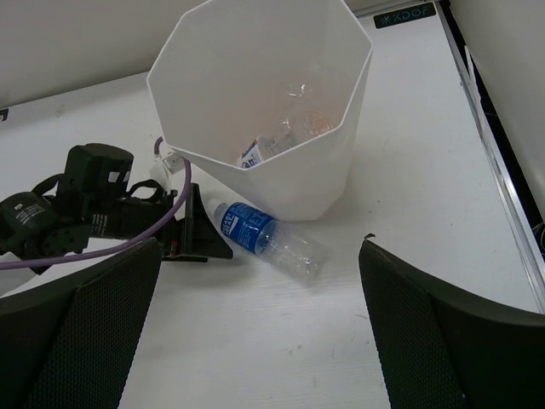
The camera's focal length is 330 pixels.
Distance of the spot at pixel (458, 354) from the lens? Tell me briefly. The depth is 6.9 cm.
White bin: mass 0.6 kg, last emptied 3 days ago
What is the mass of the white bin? The white bin has a mass of 0.6 kg.
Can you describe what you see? I see a white bin with clear plastic inside it, a blue-labelled bottle lying beside it on a white surface, and black equipment with a purple cable to the left.
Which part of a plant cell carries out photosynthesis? The chloroplast
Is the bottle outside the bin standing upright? No, it's lying down.
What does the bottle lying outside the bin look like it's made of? Clear plastic
